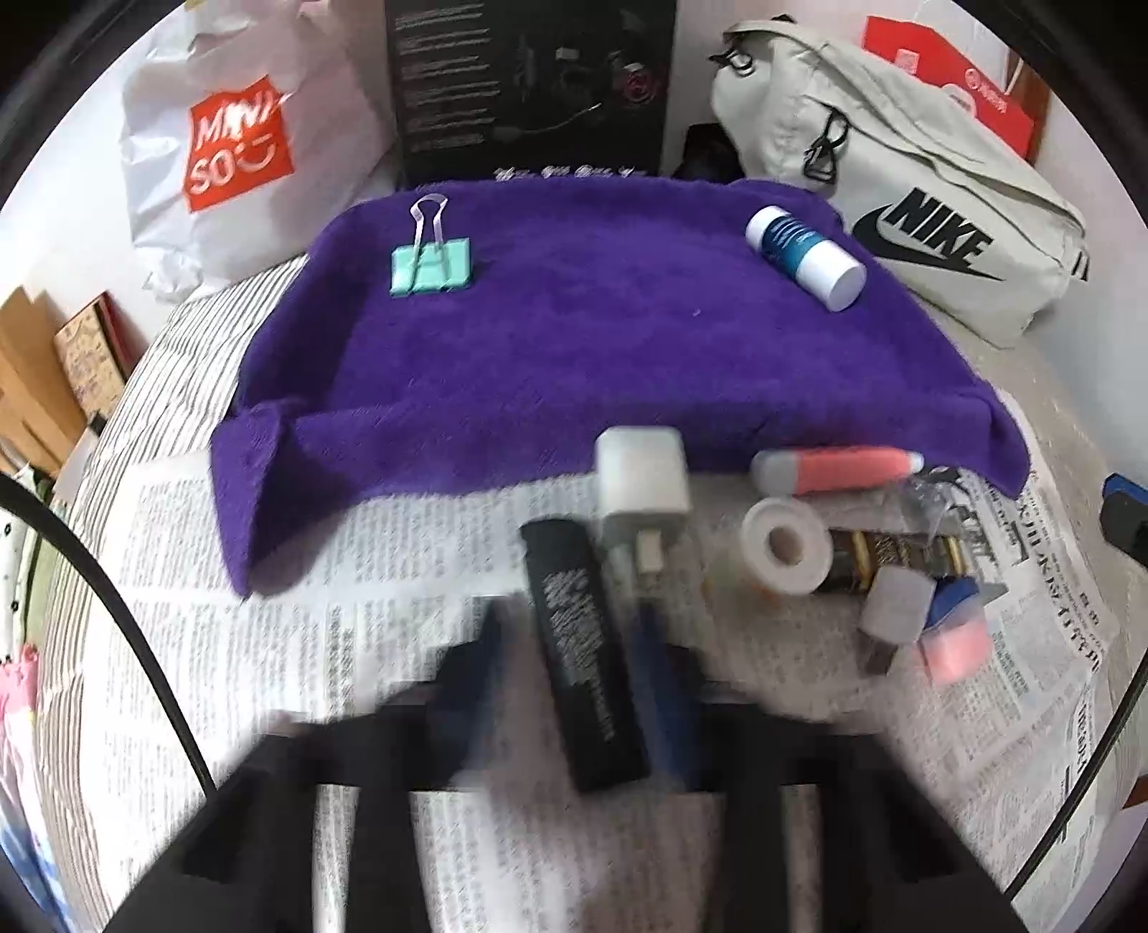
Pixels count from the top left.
Operator: If this photo were cut into a left photo and a right photo, which one, left or right, would the pink tube seen at [835, 467] mostly be missing from? Answer in JSON.
Robot: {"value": "left"}
Operator: When the teal binder clip seen at [430, 269] and the pink tube seen at [835, 467] are slid together sideways, which edge of the teal binder clip seen at [430, 269] makes contact, left or right? Answer in JSON.
Robot: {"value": "right"}
Operator: Compared with the teal binder clip seen at [430, 269], does the pink tube seen at [835, 467] have more room between it and the photo's top edge? Answer in JSON.
Robot: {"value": "yes"}
Operator: In pixel coordinates with the origin at the top-left and y increasing downward, which has the larger y value: the black lighter seen at [580, 647] or the blue-and-white bottle seen at [803, 247]? Answer in JSON.
Robot: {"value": "the black lighter"}
Operator: In a coordinate system for this image where y increases upward, would the black lighter seen at [580, 647] get a lower y value than the blue-and-white bottle seen at [803, 247]? Answer in JSON.
Robot: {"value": "yes"}
Operator: Which side edge of the image, left or right, would the tape roll seen at [787, 545] reach first if pushed sideways along the shortest route out? Answer in JSON.
Robot: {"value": "right"}
